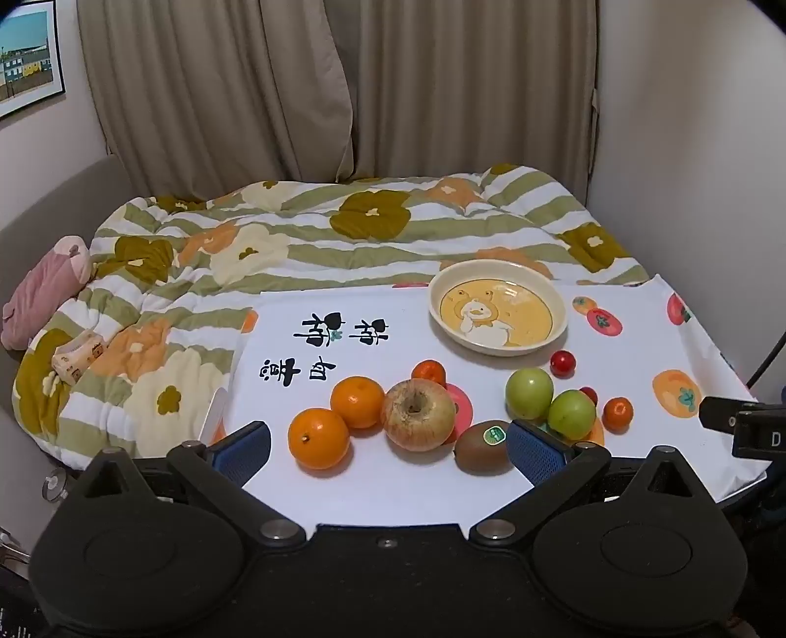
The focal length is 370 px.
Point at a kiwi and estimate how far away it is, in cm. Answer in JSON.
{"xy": [484, 447], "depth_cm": 32.2}
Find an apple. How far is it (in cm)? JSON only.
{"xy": [418, 413], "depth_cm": 33.2}
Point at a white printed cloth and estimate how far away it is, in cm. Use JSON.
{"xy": [373, 491], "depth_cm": 33.4}
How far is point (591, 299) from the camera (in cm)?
52.2
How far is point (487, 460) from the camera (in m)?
0.321
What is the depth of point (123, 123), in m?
1.094
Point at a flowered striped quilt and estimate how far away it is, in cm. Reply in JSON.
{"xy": [294, 235], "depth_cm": 104.9}
